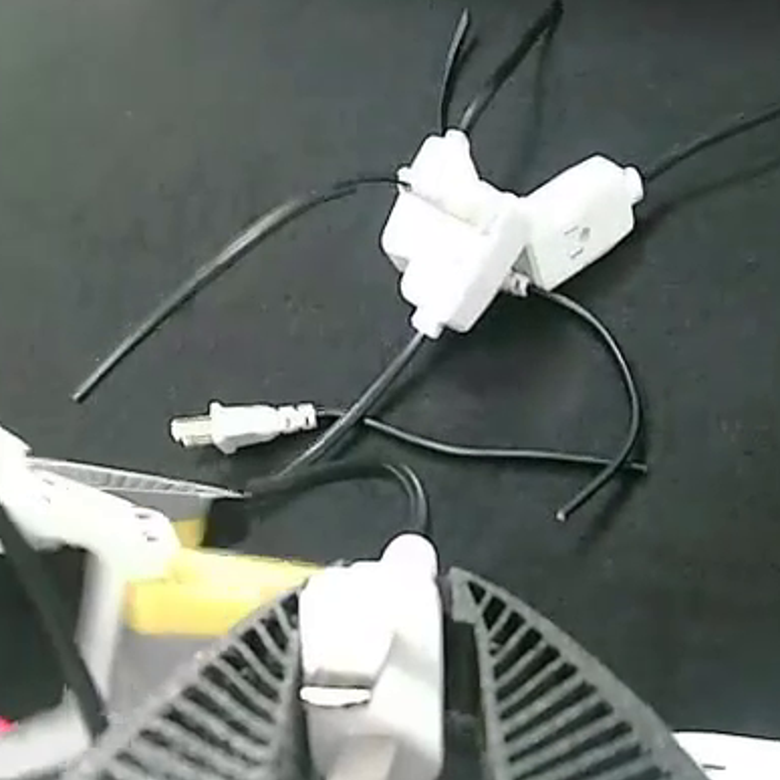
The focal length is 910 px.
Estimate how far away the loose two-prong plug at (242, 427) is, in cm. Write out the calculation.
Real span ≈ 5.2 cm
Edges: (170, 426), (311, 429)
Apparent span = √((311 − 170)² + (429 − 426)²) = 141 px
Depth = focal length × real span / apparent span = 910 × 5.2 / 141 = 33.6 cm
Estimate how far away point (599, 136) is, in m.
0.388
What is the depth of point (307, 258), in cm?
39.9
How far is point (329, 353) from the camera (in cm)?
36.8
